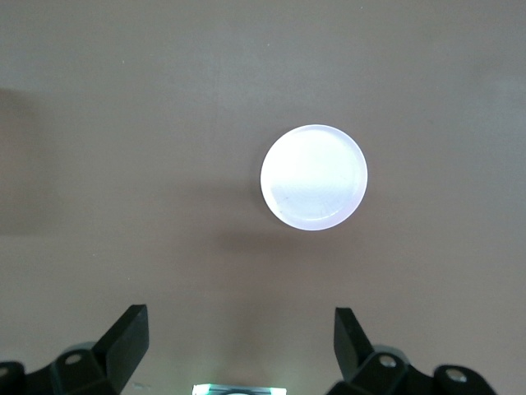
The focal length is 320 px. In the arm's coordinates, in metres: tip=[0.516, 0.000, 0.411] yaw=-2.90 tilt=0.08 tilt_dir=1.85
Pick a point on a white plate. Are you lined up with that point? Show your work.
White plate: at (315, 166)
Spot straight below the gripper: (255, 187)
Error right in the image ≈ 0.105 m
Error up in the image ≈ 0.036 m
Image right, in the arm's axes = (cos(yaw), sin(yaw)) = (cos(-2.90), sin(-2.90)) = (-0.971, -0.239)
Image up, in the arm's axes = (-sin(yaw), cos(yaw)) = (0.239, -0.971)
Move = error right × image right + error up × image up = 0.105 × (-0.971, -0.239) + 0.036 × (0.239, -0.971) = (-0.093, -0.060) m
Target = tip + move = (0.516, 0.000) + (-0.093, -0.060) = (0.423, -0.060) m
Length of the move = √((-0.093)² + (-0.060)²) = 0.111 m
Lined up (within 0.02 m)? 0.111 ≥ 0.02, so no
